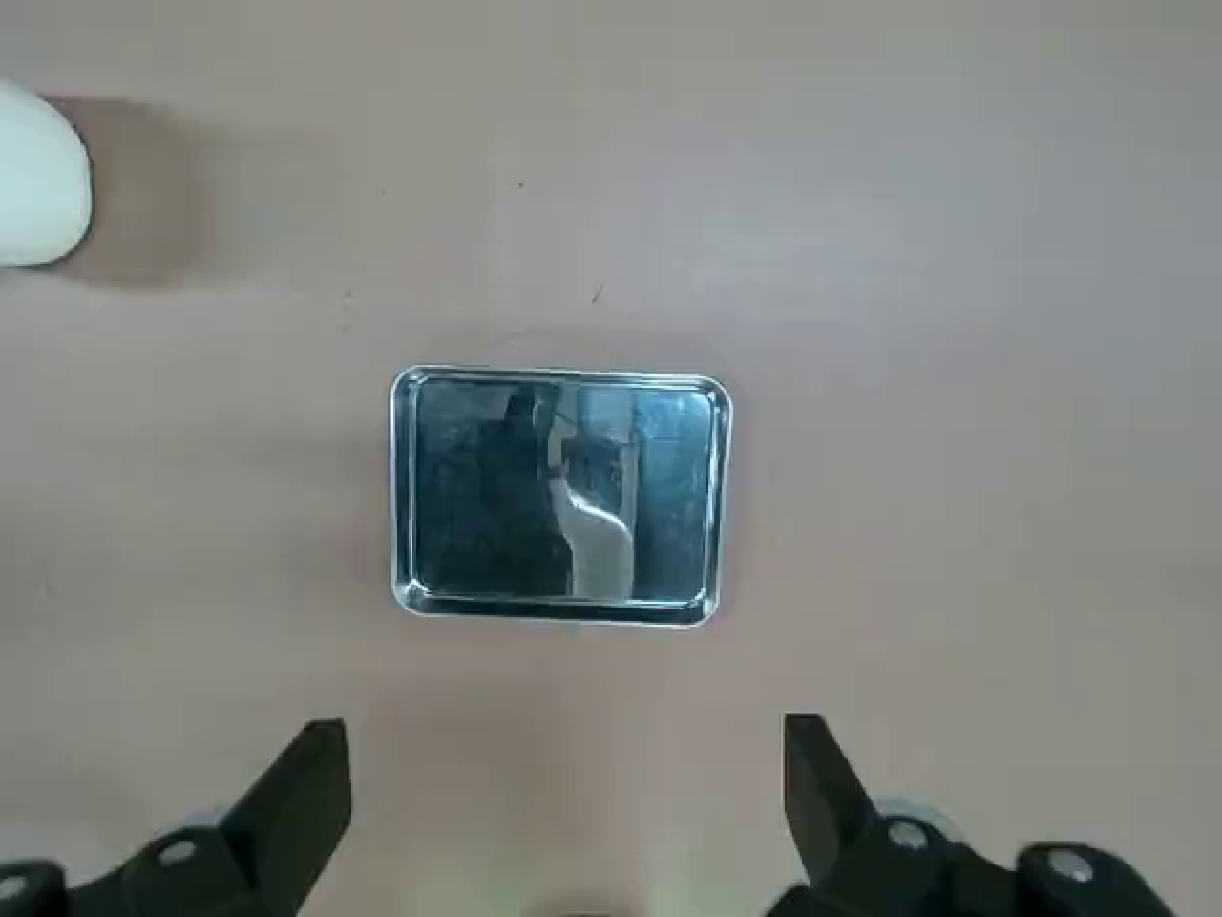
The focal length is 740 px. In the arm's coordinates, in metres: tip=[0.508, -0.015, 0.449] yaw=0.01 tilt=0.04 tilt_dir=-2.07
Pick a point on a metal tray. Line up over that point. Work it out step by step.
Metal tray: at (558, 495)
Going straight down, the gripper lands at: (616, 445)
Offset right in the picture ≈ -0.046 m
Offset up in the picture ≈ -0.041 m
Picture right, in the arm's axes = (cos(yaw), sin(yaw)) = (cos(0.01), sin(0.01)) = (1.000, 0.010)
Picture up, in the arm's axes = (-sin(yaw), cos(yaw)) = (-0.010, 1.000)
Move = offset right * picture right + offset up * picture up = -0.046 * (1.000, 0.010) + (-0.041) * (-0.010, 1.000) = (-0.046, -0.041) m
New position = tip + move = (0.508, -0.015) + (-0.046, -0.041) = (0.462, -0.056) m
Distance to move = sqrt((-0.046)^2 + (-0.041)^2) = 0.062 m
Lined up before moving (within 0.02 m)? 0.062 >= 0.02, so no
